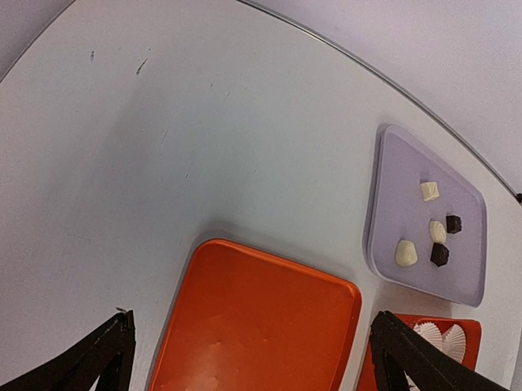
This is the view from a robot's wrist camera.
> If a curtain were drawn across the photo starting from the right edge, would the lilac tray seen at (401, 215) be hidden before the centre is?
yes
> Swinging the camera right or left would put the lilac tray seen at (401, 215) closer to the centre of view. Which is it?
right
